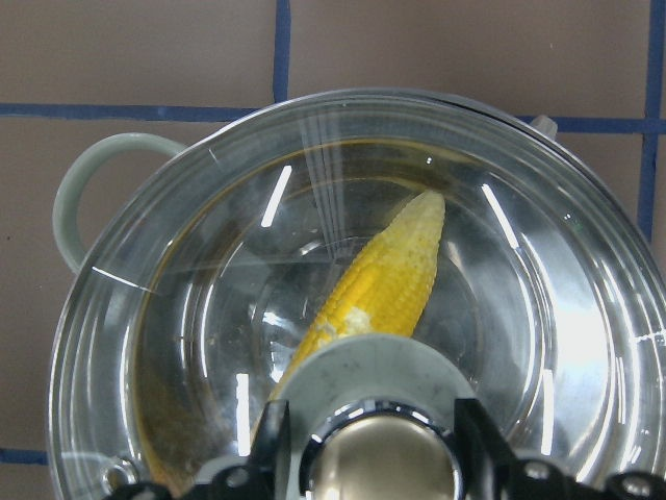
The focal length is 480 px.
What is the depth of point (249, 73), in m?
0.316
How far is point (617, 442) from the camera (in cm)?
19.9
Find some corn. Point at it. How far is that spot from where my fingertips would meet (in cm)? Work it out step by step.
Where the fingertips would meet: pixel (371, 427), depth ≈ 16.0 cm
Corn: pixel (380, 296), depth ≈ 22.7 cm
Forward = object depth - fingertip depth = 22.7 - 16.0 = 6.7 cm
Right of the fingertips ≈ 0.9 cm
Down from the fingertips ≈ -3.7 cm
Straight-line distance = √(forward² + right² + down²) = √(6.7² + 0.9² + (-3.7)²) = 7.7 cm
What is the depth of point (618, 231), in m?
0.189
